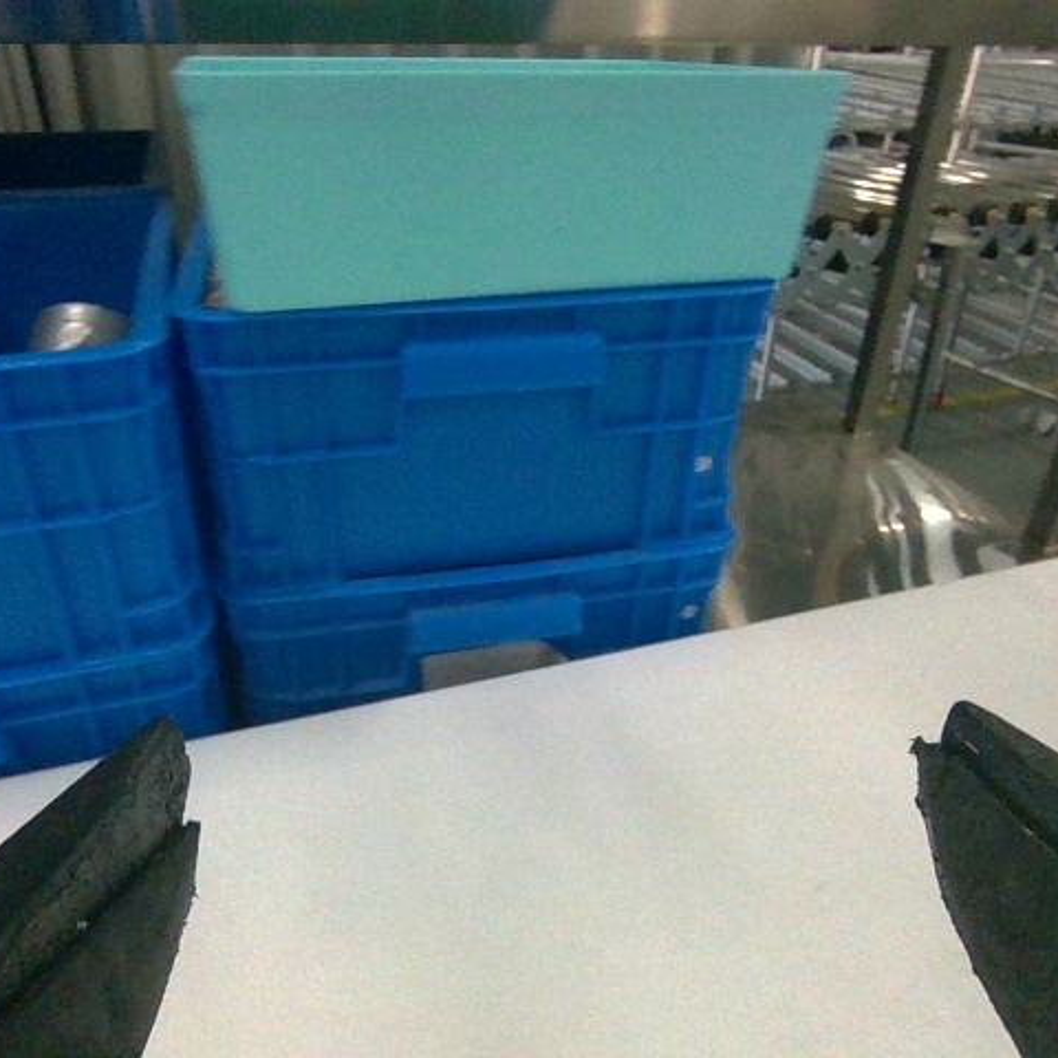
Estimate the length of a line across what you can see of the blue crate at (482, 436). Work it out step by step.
Real size ≈ 30.3 cm
Endpoints: (202, 412), (731, 459)
Apparent size = sqrt((731 - 202)^2 + (459 - 412)^2) = 531 px
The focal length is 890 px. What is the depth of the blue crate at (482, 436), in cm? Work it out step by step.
Distance = focal length * real size / apparent size = 890 * 30.3 / 531 = 50.8 cm
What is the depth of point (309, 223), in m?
0.395
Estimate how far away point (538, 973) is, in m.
0.356
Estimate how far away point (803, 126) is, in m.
0.433
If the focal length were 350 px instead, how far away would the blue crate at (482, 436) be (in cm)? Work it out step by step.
Distance = focal length * real size / apparent size = 350 * 30.3 / 531 = 20.0 cm
